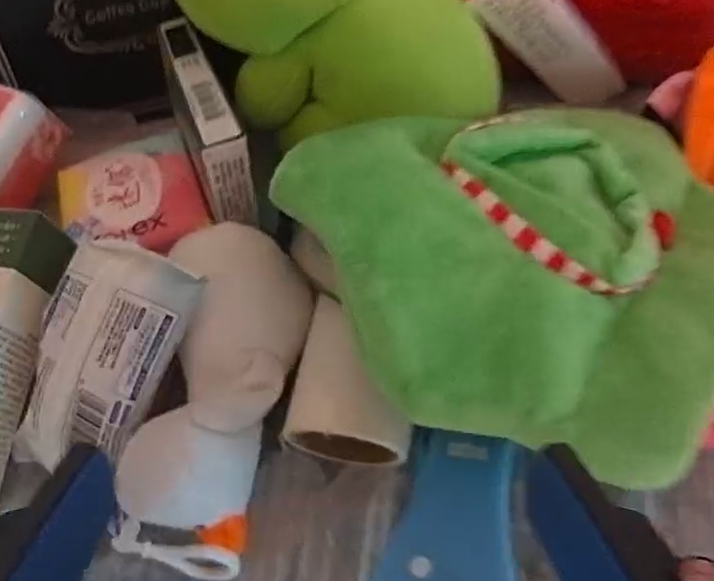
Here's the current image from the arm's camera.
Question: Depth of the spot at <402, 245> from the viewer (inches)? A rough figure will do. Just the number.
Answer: 7

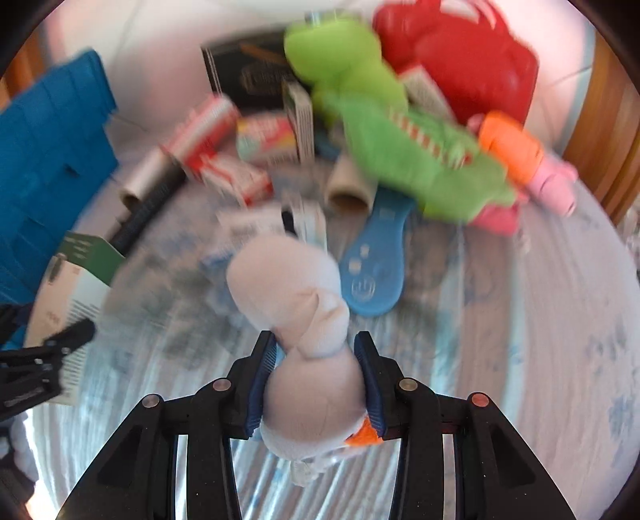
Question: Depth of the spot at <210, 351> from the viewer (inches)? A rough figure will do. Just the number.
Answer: 7

